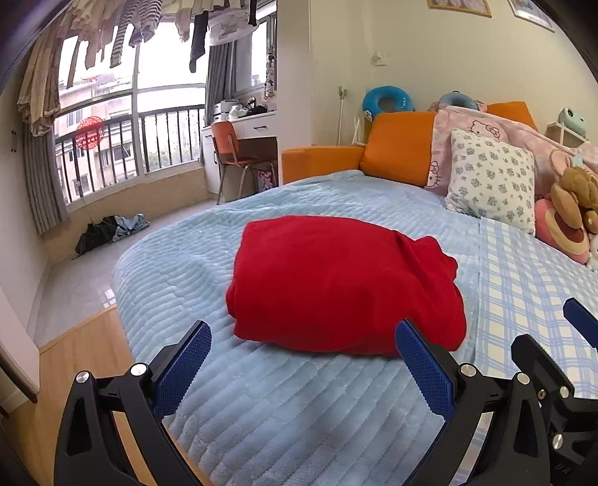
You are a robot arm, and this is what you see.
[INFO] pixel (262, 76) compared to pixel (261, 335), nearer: pixel (261, 335)
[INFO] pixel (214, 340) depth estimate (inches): 9.4
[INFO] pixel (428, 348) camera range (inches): 3.1
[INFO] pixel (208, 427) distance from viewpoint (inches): 5.9
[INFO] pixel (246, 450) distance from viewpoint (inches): 5.3
